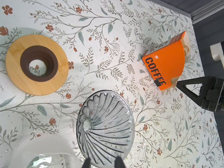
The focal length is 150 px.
- if the hand moves 600 mm straight ahead, does it still fall short of the orange box near <164, 64>
- No.
- left or right for the orange box near <164, 64>
Use a full sentence.
- The orange box near <164, 64> lies to the gripper's right.
